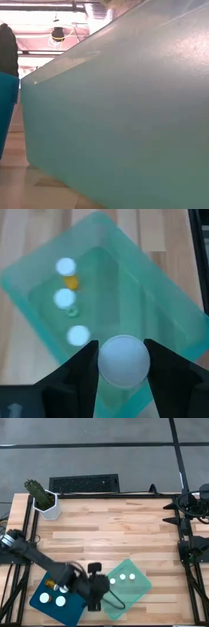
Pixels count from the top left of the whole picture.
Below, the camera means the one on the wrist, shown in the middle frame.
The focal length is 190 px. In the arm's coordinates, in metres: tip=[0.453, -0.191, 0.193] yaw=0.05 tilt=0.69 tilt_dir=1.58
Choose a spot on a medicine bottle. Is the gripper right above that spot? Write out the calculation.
Medicine bottle: at (124, 361)
Where the gripper would land: (120, 348)
Offset right in the picture ~ 0.001 m
Offset up in the picture ~ -0.009 m
Picture right, in the arm's axes = (cos(yaw), sin(yaw)) = (cos(0.05), sin(0.05)) = (0.999, 0.050)
Picture up, in the arm's axes = (-sin(yaw), cos(yaw)) = (-0.050, 0.999)
Move = offset right * picture right + offset up * picture up = 0.001 * (0.999, 0.050) + (-0.009) * (-0.050, 0.999) = (0.001, -0.009) m
New position = tip + move = (0.453, -0.191) + (0.001, -0.009) = (0.454, -0.200) m
Length of the move = sqrt(0.001**2 + (-0.009)**2) = 0.009 m
Lined up (within 0.02 m)? 0.009 < 0.02, so yes
